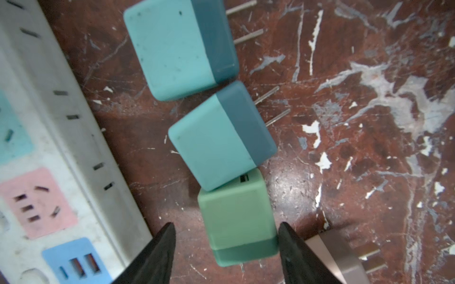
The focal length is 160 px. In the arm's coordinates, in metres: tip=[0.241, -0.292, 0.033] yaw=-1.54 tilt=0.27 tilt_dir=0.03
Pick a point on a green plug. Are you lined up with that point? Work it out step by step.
Green plug: at (236, 216)
Where the gripper would land: (226, 231)
Gap right in the picture ≈ 0.005 m
Gap up in the picture ≈ 0.011 m
Picture right, in the arm's axes = (cos(yaw), sin(yaw)) = (cos(-1.54), sin(-1.54)) = (0.031, -1.000)
Picture up, in the arm's axes = (-sin(yaw), cos(yaw)) = (1.000, 0.031)
Move = gap right * picture right + gap up * picture up = 0.005 * (0.031, -1.000) + 0.011 * (1.000, 0.031) = (0.011, -0.005) m
New position = tip + move = (0.241, -0.292) + (0.011, -0.005) = (0.252, -0.297) m
Length of the move = sqrt(0.011^2 + (-0.005)^2) = 0.012 m
Lined up (within 0.02 m)? 0.012 < 0.02, so yes
